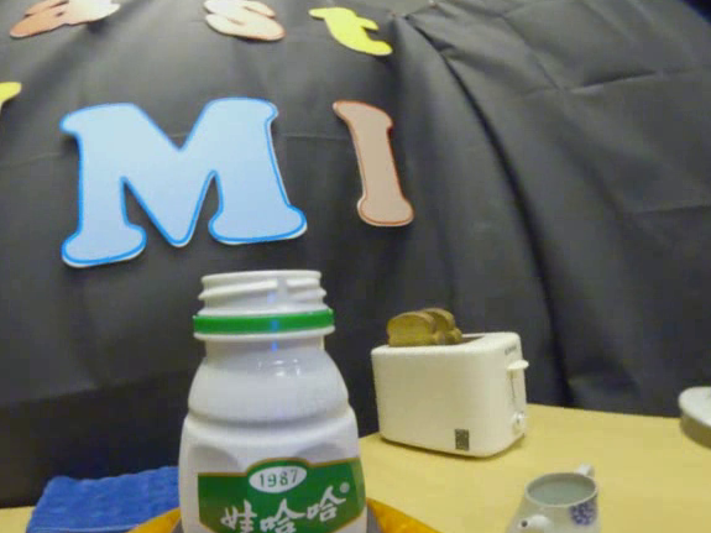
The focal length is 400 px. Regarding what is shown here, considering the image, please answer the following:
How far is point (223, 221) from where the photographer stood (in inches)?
21.90

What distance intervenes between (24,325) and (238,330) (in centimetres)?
47.0

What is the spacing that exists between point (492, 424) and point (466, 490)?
11.5 centimetres

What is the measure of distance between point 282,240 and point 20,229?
0.394 metres

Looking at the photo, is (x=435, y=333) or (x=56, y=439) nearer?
(x=56, y=439)

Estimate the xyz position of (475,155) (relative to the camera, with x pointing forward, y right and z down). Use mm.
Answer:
(949, 315, -327)

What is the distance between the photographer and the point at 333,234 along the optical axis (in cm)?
66.9

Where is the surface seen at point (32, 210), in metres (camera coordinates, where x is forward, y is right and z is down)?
(0.410, -0.430, -0.114)

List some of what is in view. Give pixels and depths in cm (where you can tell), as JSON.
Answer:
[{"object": "white teapot", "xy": [549, 517], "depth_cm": 19.3}, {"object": "folded blue cloth", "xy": [100, 506], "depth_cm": 28.5}, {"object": "white toaster", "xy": [453, 391], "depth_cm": 49.2}, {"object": "white water bottle", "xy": [273, 465]}]

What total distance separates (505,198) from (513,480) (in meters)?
0.767

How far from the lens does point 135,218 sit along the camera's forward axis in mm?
487

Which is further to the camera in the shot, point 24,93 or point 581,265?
point 581,265

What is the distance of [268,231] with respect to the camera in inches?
23.29

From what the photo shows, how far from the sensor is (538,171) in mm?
897

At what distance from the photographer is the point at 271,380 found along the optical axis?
0.092 metres

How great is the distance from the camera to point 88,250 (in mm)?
438

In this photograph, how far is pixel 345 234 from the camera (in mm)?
685

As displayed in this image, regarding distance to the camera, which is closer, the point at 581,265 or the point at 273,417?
the point at 273,417
